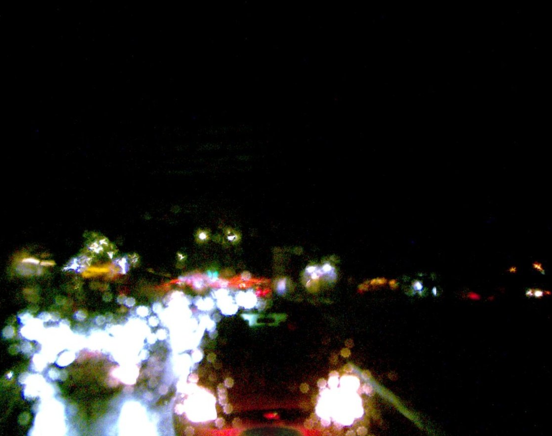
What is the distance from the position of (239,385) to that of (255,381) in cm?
15

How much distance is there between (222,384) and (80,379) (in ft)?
16.7

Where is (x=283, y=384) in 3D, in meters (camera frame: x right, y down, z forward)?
(0.07, 1.44, 3.77)

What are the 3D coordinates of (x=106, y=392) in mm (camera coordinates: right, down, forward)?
(-3004, 3037, 7587)

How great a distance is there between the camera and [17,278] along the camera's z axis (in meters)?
21.4

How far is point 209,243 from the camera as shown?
79674mm

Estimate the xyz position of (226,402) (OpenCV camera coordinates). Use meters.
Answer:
(-0.41, 1.49, 3.50)

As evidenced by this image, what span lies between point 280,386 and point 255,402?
0.36 meters

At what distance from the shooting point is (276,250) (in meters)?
42.0

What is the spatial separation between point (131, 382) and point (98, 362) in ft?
2.28

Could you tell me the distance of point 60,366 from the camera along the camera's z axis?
7.63m

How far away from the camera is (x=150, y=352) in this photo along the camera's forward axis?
8.88 meters

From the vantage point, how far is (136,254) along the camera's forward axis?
74.1m

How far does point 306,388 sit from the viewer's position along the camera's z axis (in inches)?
147

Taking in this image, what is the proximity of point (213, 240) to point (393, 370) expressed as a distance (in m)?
73.6

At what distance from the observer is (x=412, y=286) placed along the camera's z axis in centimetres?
6293

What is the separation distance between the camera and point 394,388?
6464 millimetres

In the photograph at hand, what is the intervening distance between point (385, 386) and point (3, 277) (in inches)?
777
